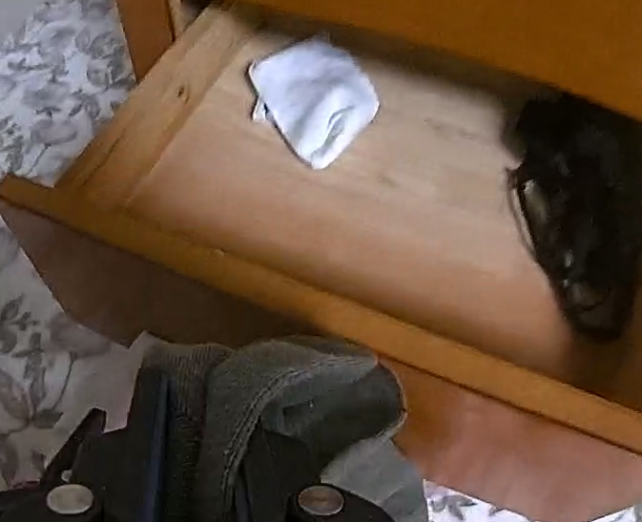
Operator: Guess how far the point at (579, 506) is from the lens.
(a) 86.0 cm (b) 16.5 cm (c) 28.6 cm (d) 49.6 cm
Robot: c
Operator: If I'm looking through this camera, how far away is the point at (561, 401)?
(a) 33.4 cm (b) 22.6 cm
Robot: b
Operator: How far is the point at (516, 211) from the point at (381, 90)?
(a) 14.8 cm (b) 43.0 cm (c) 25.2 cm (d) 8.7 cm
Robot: a
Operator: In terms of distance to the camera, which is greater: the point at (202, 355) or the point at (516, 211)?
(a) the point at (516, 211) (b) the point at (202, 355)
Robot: a
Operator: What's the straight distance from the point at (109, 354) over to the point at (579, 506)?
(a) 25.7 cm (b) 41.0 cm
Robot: b
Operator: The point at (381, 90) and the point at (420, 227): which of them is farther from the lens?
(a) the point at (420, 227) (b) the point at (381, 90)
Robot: b
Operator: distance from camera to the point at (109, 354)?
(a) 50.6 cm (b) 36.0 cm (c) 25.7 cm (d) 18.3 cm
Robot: a
